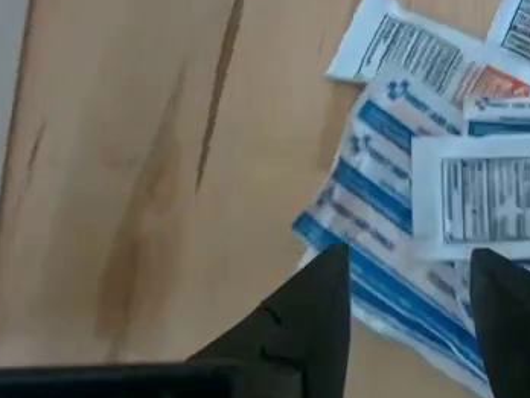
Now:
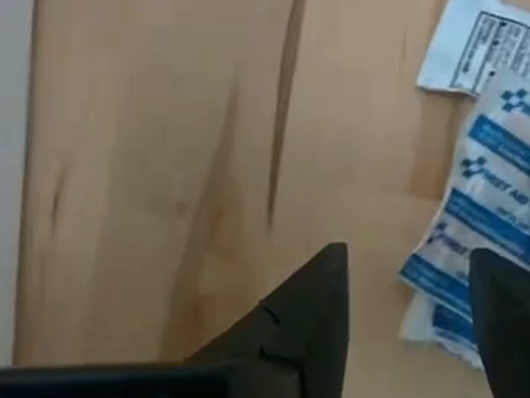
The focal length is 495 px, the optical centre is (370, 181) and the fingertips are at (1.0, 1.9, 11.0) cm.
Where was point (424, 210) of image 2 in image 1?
[318, 178]
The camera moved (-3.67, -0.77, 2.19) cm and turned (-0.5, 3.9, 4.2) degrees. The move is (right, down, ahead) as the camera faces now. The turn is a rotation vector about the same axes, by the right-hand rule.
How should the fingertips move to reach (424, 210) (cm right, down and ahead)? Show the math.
Same point in image 1: (318, 178)
Lens distortion: small
Corrected for the turn = (318, 178) rotated by (0.5, -3.9, -4.2) degrees = (283, 179)
Disparity in x = 283 - 424 = -141 px
Pixels from centre = 283 - 370 = -87 px
Depth = (focal length * move right - pixels from centre * move ahead) / disparity = (495 * (-3.67) - (-87) * 2.19) / (-141) = (-1816.65 - (-190.53)) / (-141) = -1626.12 / (-141) = 11.5 cm
Right of the camera = (x - centre x) * depth / focal length = (424 - 370) * 11.5 / 495 = 1.3 cm
Down from the camera = (y - centre y) * depth / focal length = (210 - 181) * 11.5 / 495 = 0.7 cm
From the fingertips = (right, down, depth) - fingertips = (1.3, 0.7, 11.5) - (1.0, 1.9, 11.0) = (0.3, -1.2, 0.5) cm
Between the fingers? maybe
